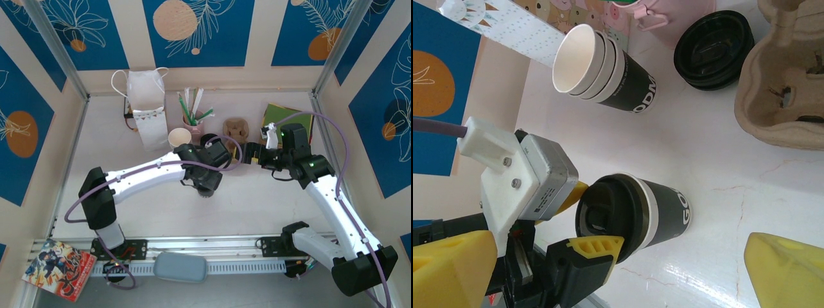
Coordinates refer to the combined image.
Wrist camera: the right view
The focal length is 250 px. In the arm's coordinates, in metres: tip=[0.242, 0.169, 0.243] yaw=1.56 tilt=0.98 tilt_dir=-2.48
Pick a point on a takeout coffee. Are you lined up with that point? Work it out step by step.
Takeout coffee: pixel (663, 208)
Spot straight below the gripper: (772, 226)
Error right in the image ~ -0.080 m
Error up in the image ~ 0.018 m
Image right, in the arm's axes = (cos(yaw), sin(yaw)) = (cos(1.56), sin(1.56)) = (0.011, 1.000)
Image up, in the arm's axes = (-sin(yaw), cos(yaw)) = (-1.000, 0.011)
Move = error right * image right + error up * image up = -0.080 * (0.011, 1.000) + 0.018 * (-1.000, 0.011) = (-0.019, -0.080) m
New position = tip + move = (0.242, 0.169) + (-0.019, -0.080) = (0.223, 0.089) m
Distance to move = sqrt((-0.019)**2 + (-0.080)**2) = 0.082 m
Lined up (within 0.02 m)? 0.082 >= 0.02, so no
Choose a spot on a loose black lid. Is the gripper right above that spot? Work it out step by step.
Loose black lid: pixel (714, 49)
Spot straight below the gripper: (772, 226)
Error right in the image ~ -0.032 m
Error up in the image ~ 0.211 m
Image right, in the arm's axes = (cos(yaw), sin(yaw)) = (cos(1.56), sin(1.56)) = (0.011, 1.000)
Image up, in the arm's axes = (-sin(yaw), cos(yaw)) = (-1.000, 0.011)
Move = error right * image right + error up * image up = -0.032 * (0.011, 1.000) + 0.211 * (-1.000, 0.011) = (-0.211, -0.030) m
New position = tip + move = (0.242, 0.169) + (-0.211, -0.030) = (0.031, 0.139) m
Distance to move = sqrt((-0.211)**2 + (-0.030)**2) = 0.213 m
Lined up (within 0.02 m)? 0.213 >= 0.02, so no
